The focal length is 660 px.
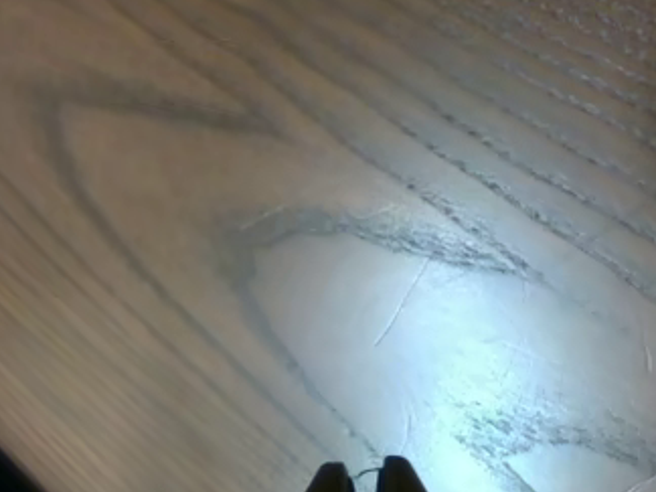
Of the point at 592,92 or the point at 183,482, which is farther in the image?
the point at 183,482

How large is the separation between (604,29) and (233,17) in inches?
4.01

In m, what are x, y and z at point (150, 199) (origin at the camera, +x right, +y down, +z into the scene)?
(-0.058, -0.015, 0.222)

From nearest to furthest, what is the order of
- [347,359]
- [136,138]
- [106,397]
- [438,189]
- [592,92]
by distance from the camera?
[592,92] → [438,189] → [347,359] → [136,138] → [106,397]

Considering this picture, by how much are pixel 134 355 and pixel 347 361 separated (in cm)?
9.1

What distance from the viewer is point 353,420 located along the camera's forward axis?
19.4 centimetres

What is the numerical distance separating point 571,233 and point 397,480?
89 mm

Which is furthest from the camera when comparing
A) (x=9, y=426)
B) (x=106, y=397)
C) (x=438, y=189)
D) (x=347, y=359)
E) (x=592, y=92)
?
(x=9, y=426)

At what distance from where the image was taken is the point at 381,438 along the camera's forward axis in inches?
7.48

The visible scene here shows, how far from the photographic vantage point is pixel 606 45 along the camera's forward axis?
5.53 inches

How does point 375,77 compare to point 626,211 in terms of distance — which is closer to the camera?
point 626,211

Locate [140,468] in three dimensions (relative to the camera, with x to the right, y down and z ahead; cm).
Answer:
(-7.1, 8.5, 25.2)

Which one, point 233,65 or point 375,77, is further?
point 233,65

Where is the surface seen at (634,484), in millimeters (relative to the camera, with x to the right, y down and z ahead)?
(75, 58, 153)

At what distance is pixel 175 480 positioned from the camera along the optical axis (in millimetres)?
242

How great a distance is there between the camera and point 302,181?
0.189 m

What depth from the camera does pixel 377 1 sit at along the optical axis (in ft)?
0.548

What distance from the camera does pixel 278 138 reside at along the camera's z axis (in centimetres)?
19.1

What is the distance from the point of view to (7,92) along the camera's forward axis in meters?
0.252

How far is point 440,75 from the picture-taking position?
0.162 meters

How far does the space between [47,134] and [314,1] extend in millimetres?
121

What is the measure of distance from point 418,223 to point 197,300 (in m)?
0.085

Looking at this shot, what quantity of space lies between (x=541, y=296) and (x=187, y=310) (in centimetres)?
11.9
